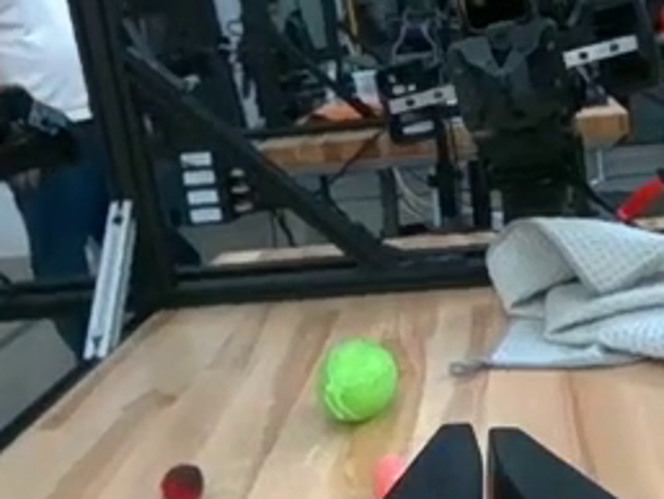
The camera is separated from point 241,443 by 52.6 cm.
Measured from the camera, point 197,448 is 52.8 cm away.
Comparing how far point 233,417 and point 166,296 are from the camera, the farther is point 166,296.
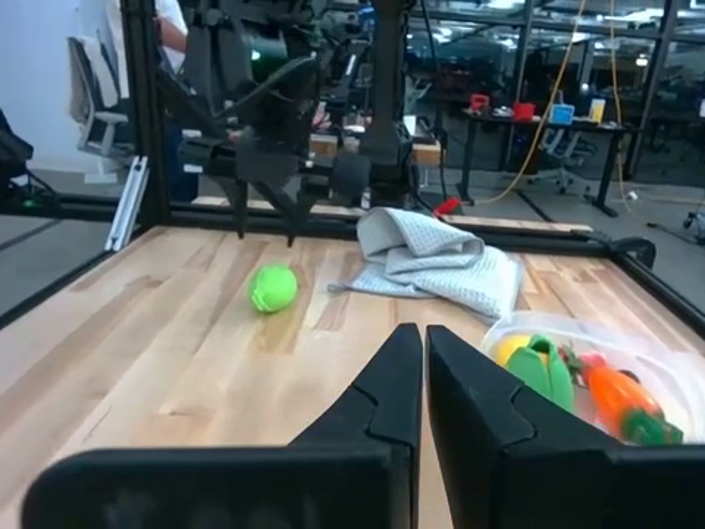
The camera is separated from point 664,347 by 48.8 cm.
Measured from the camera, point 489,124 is 379.6 cm away.
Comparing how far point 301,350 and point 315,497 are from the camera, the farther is point 301,350.
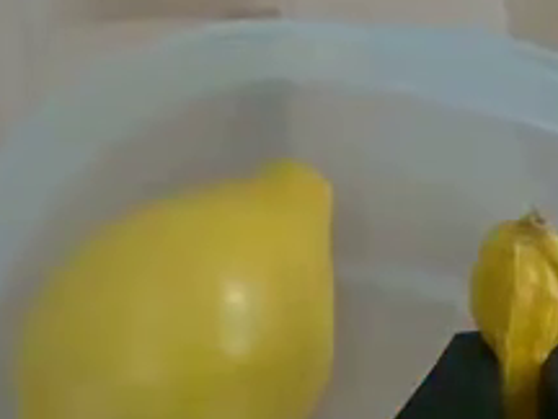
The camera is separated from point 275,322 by 12.1 cm.
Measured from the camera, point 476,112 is 16.0 cm away.
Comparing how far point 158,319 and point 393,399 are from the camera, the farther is point 393,399.
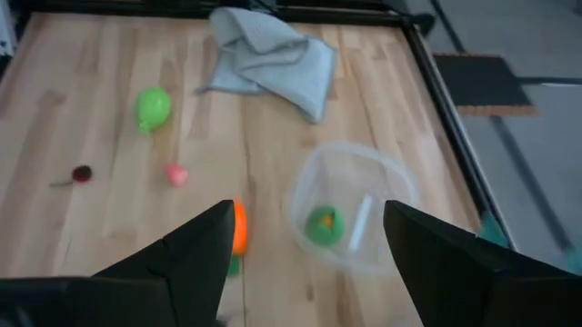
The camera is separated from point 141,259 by 6.3 cm.
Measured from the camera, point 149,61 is 51.2 cm away.
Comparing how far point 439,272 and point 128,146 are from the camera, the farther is point 128,146.
